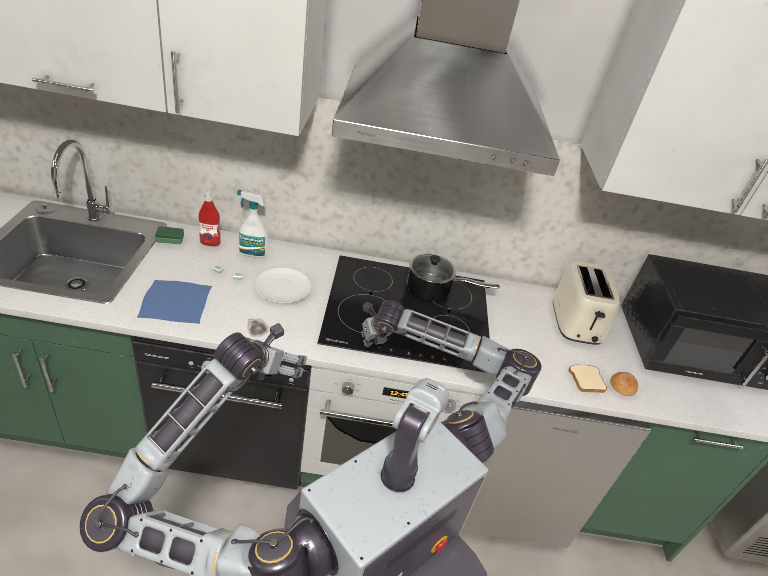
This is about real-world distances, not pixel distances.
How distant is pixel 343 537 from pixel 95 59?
1414 mm

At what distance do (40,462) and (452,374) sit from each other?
1.789m

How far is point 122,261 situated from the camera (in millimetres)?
2274

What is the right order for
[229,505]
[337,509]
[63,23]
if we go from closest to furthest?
[337,509]
[63,23]
[229,505]

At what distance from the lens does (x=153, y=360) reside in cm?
192.6

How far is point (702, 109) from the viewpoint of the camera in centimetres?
152.4

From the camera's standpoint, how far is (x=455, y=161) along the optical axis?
203.0cm

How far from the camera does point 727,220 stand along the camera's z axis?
208.2cm

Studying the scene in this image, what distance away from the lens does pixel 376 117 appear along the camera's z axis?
1.483 m

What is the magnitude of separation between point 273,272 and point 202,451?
76.7cm

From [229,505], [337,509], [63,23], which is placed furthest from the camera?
[229,505]

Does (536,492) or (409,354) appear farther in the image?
(536,492)

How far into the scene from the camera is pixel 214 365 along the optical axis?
3.744ft

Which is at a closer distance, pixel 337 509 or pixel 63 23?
pixel 337 509

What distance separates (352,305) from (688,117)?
1.185 m

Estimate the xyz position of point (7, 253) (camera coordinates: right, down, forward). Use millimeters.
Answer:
(-1377, -126, 2089)

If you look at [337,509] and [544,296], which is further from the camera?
[544,296]

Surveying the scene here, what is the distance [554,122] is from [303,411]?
132.0 cm

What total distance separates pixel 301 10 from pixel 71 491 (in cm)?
204.0

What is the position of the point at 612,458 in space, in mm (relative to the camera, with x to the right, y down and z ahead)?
(801, 598, 2003)

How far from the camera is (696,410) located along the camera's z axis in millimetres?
1908

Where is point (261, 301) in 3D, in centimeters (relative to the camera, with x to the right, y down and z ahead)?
(-42.9, 4.7, 200.1)

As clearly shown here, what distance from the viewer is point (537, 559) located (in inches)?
93.71
